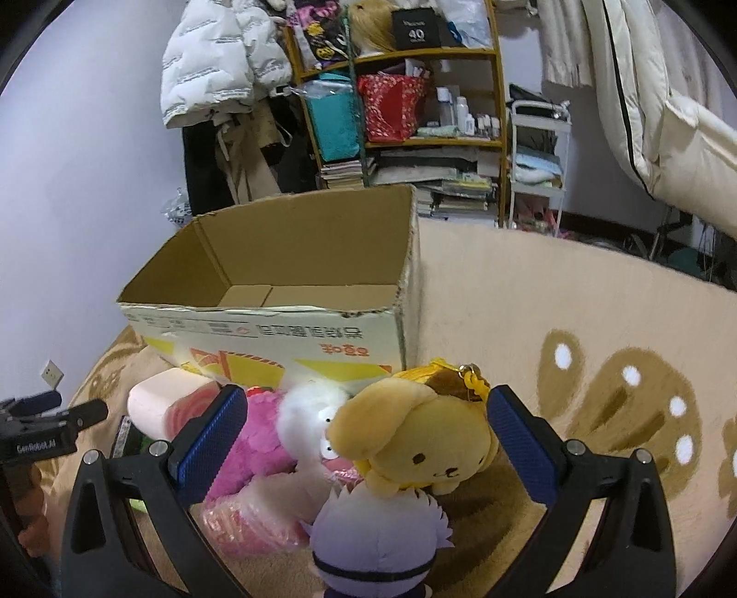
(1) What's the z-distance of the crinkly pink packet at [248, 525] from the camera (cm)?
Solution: 12.8 cm
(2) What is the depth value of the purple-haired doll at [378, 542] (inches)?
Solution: 4.0 in
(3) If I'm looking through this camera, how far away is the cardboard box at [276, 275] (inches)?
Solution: 12.3 in
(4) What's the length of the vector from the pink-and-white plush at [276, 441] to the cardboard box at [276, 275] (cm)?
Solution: 19.6 cm
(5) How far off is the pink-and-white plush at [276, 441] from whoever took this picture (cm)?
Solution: 16.8 cm
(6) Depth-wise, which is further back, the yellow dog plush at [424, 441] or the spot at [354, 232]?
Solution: the spot at [354, 232]
